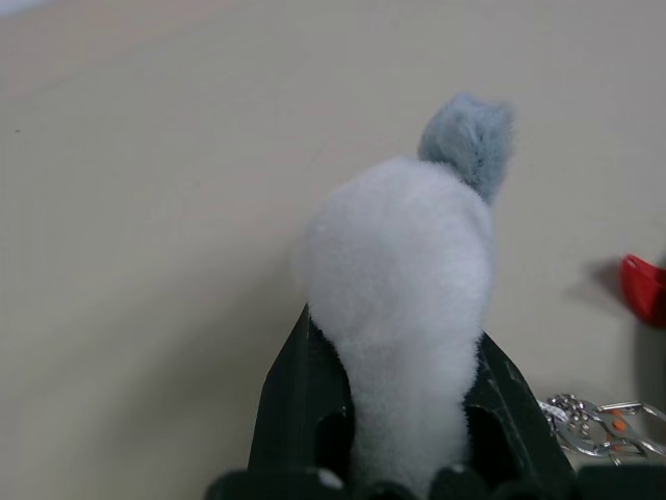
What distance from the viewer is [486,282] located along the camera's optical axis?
65mm

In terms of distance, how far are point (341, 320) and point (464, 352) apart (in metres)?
0.019

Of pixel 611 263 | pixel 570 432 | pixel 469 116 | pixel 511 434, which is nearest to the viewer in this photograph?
pixel 511 434

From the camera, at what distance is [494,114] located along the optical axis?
0.078m

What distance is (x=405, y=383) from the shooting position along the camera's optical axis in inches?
2.32

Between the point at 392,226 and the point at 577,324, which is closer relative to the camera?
the point at 392,226

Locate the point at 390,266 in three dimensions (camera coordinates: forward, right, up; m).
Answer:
(0.062, 0.009, -0.002)

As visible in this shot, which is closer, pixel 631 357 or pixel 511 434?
pixel 511 434

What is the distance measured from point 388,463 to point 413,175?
0.047 m

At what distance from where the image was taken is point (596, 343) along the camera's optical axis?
14.5 cm

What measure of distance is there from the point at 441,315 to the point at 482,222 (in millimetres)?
20

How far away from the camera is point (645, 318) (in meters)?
0.141

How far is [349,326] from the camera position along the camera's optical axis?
0.065m

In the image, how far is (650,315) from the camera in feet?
0.460

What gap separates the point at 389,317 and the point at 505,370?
0.073ft

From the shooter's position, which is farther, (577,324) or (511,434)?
(577,324)

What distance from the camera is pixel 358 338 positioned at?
2.50 inches

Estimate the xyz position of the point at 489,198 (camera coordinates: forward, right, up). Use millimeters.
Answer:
(79, 30, 11)

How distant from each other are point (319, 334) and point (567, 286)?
0.128 meters

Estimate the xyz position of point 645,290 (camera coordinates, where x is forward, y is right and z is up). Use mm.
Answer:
(143, 111, -13)

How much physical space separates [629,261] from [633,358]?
0.035 meters

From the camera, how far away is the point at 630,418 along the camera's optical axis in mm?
122

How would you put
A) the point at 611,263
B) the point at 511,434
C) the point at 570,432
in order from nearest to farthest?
the point at 511,434 < the point at 570,432 < the point at 611,263
